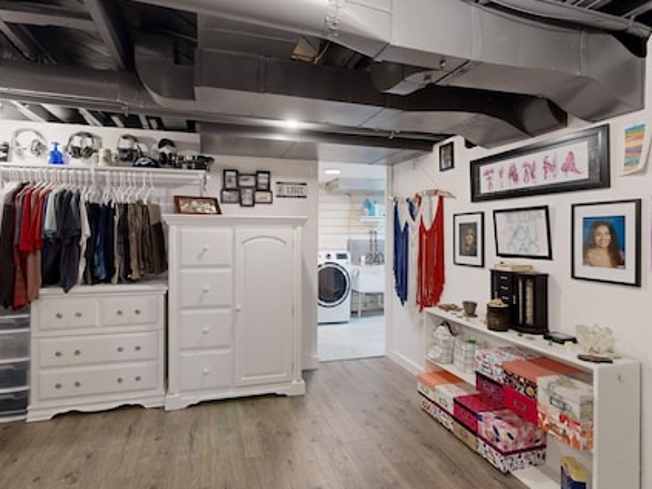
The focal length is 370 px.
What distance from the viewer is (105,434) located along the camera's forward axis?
7.99 feet

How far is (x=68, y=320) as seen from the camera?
2591mm

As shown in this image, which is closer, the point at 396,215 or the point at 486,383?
the point at 486,383

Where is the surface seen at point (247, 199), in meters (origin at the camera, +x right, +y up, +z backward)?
(-0.80, 0.46, -3.64)

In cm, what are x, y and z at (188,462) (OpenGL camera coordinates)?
(-83, -130, -219)

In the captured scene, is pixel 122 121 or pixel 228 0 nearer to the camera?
pixel 228 0

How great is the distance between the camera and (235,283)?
297cm

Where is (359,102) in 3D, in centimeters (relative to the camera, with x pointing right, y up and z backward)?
(19, 84, -217)

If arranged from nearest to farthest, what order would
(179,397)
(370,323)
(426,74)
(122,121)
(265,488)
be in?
(426,74) < (265,488) < (179,397) < (122,121) < (370,323)

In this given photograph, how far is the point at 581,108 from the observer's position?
6.50ft

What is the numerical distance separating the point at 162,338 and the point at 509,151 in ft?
9.51

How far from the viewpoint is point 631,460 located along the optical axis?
1857 millimetres

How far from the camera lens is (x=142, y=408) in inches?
110

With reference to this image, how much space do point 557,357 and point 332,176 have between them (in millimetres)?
3922

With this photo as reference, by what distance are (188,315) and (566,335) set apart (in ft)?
8.35

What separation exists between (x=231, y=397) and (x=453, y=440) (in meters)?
1.68

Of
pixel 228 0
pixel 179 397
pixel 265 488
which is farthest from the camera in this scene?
pixel 179 397

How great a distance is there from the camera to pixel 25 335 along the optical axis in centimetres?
257

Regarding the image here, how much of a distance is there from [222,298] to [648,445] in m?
2.64

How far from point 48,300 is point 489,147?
341 cm

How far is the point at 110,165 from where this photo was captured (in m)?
2.96

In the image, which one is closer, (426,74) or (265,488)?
(426,74)

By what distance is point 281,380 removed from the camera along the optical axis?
3123 millimetres
